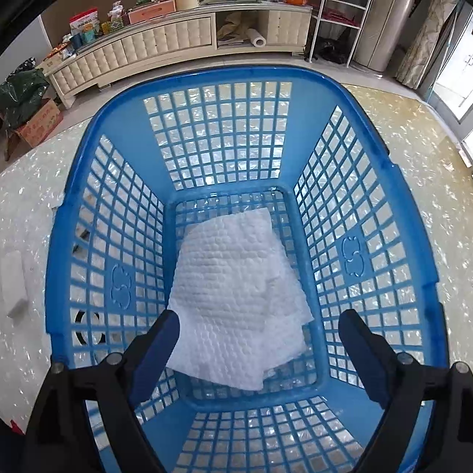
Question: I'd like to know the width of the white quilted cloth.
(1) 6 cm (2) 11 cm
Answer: (2)

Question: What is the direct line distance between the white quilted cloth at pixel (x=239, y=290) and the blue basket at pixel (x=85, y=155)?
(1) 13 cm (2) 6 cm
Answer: (1)

